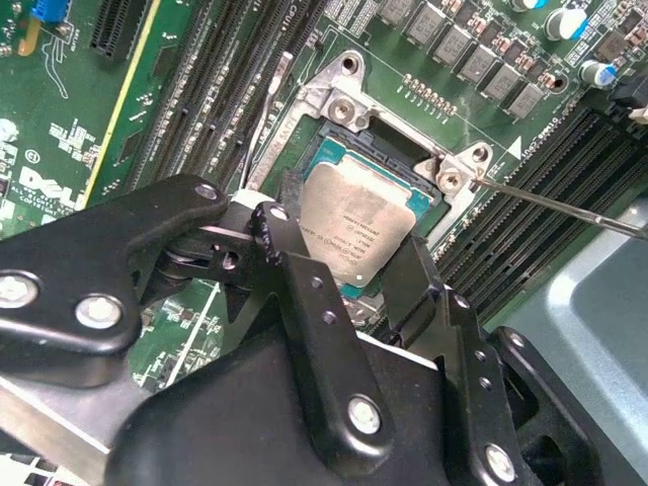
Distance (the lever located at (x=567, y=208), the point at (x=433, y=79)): 60 mm.
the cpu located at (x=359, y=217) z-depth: 143 mm.
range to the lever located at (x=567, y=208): 106 mm.
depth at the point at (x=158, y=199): 90 mm.
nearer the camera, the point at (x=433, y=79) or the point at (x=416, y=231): The point at (x=433, y=79).
